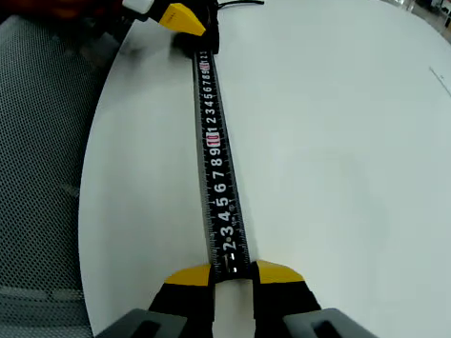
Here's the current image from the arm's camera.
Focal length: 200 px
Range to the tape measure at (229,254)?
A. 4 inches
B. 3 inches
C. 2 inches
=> A. 4 inches
